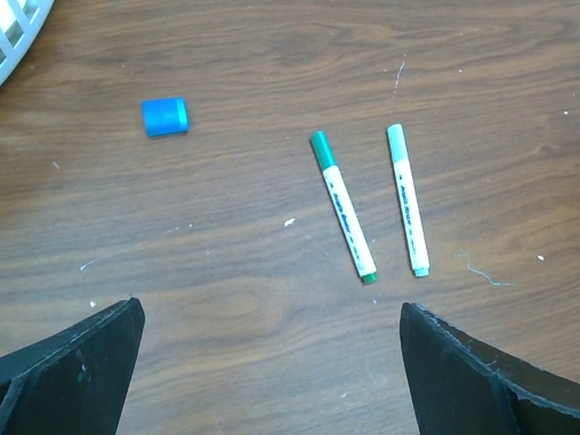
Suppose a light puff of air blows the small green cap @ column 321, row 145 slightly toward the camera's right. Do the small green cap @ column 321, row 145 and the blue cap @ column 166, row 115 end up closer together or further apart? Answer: further apart
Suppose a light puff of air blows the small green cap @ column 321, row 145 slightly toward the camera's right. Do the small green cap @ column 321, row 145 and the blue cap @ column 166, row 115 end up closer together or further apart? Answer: further apart
